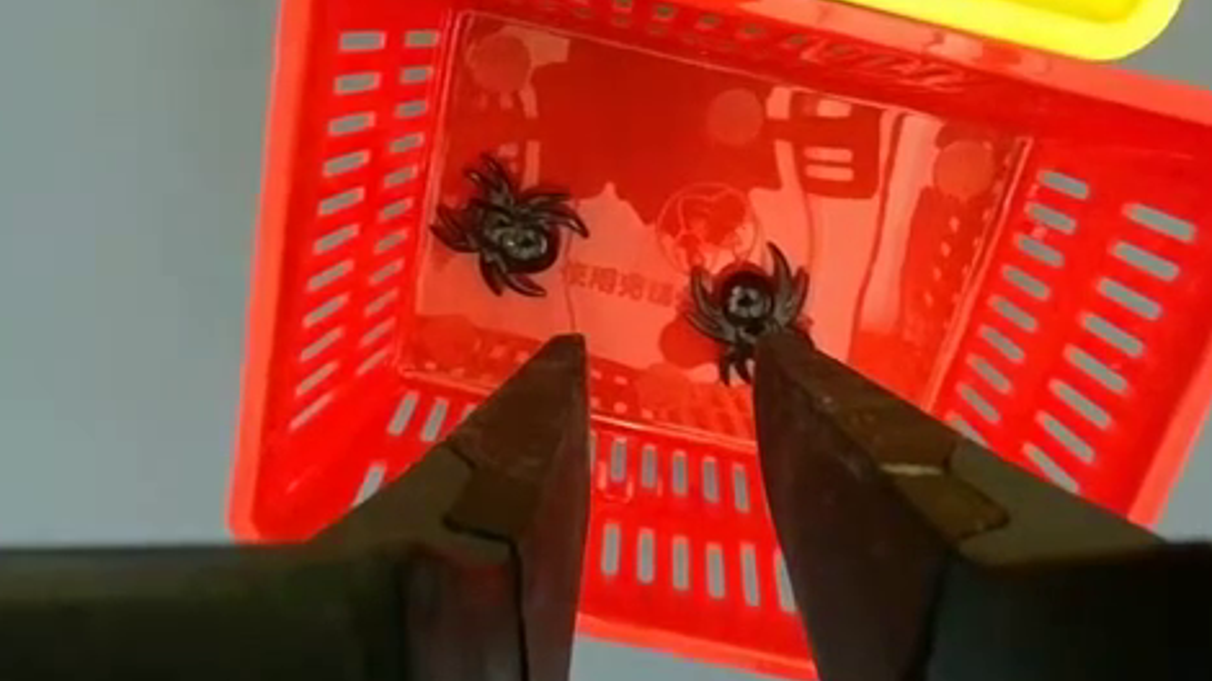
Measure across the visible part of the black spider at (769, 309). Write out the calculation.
Actual size ≈ 2.5 cm
Opposite edges: (701, 332), (806, 297)
Size in pixels = √((806 − 701)² + (332 − 297)²) = 111 px
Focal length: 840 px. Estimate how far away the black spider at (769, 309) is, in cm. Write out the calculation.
Depth = focal length × actual size ÷ size in pixels = 840 × 2.5 ÷ 111 = 18.9 cm
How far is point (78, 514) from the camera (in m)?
0.220
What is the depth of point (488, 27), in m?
0.174
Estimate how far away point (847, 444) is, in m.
0.074
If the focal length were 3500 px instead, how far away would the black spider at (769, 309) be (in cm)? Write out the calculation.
Depth = focal length × actual size ÷ size in pixels = 3500 × 2.5 ÷ 111 = 78.8 cm
